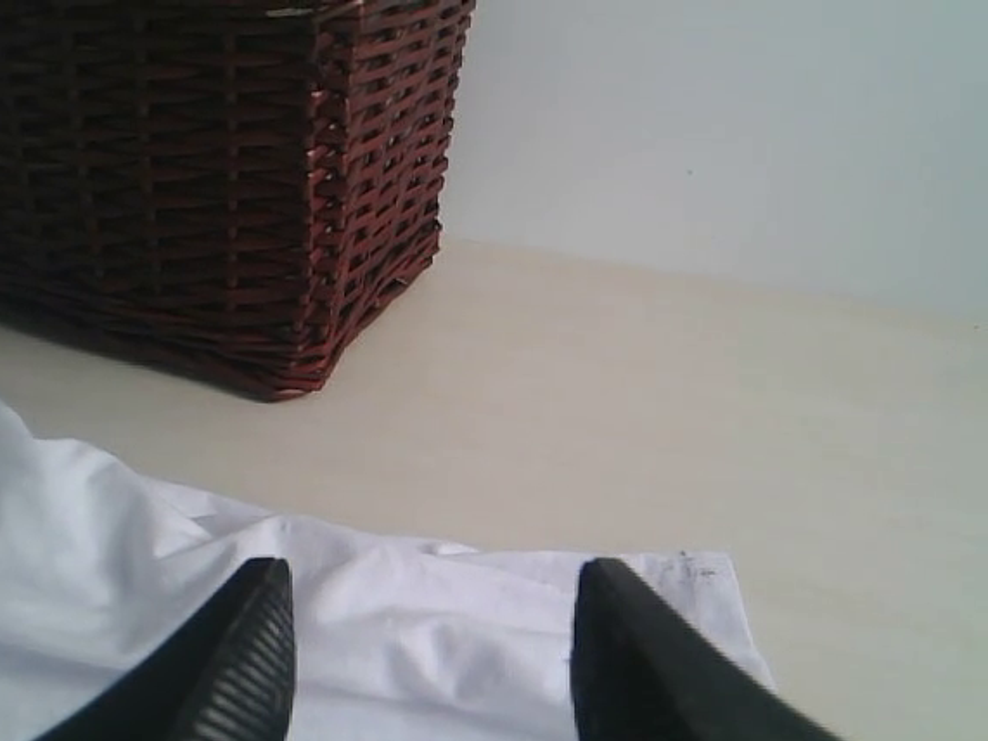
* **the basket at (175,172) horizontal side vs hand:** left
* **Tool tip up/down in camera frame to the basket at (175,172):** up
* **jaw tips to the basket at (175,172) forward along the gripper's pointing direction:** 31.6 centimeters
